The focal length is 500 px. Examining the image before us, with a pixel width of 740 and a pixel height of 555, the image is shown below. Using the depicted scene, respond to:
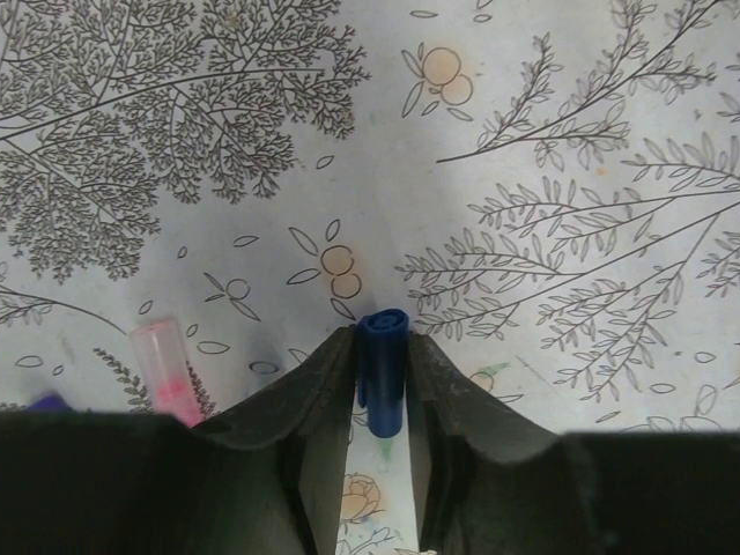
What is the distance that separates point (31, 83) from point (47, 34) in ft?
0.047

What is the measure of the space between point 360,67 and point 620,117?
0.240ft

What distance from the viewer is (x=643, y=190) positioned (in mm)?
139

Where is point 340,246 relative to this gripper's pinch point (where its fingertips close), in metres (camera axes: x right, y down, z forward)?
(-0.011, -0.029, -0.002)

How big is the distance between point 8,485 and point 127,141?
13.2 centimetres

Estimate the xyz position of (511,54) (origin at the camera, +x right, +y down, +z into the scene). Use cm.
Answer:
(3.8, -6.0, 13.3)

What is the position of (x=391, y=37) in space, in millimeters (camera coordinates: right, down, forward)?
(6, -65, 134)

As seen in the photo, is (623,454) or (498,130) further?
(498,130)

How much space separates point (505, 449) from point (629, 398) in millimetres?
109

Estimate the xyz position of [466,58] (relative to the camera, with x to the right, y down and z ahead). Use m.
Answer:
(0.026, -0.059, 0.134)

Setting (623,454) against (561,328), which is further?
(561,328)

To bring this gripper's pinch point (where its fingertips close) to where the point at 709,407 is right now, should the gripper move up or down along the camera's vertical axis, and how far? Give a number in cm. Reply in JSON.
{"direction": "down", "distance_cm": 2.1}

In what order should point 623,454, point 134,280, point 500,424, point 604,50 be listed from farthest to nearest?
point 134,280, point 604,50, point 500,424, point 623,454

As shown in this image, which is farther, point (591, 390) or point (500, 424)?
point (591, 390)

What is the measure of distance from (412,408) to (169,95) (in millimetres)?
111

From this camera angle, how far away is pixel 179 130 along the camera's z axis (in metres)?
0.142

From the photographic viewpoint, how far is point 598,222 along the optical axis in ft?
0.466

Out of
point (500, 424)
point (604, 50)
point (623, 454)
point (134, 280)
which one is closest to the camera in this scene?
point (623, 454)

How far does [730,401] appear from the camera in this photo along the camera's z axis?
152 millimetres

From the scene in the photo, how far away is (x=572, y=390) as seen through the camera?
15.4cm

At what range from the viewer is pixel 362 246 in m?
0.147

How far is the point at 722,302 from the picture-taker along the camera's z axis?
14.5 cm

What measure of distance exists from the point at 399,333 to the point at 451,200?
0.134 ft

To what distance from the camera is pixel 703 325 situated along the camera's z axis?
0.147 m

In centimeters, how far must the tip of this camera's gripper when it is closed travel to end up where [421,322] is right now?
1.5

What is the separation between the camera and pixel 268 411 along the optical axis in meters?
0.086

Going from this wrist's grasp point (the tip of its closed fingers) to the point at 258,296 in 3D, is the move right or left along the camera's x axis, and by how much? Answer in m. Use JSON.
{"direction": "left", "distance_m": 0.036}
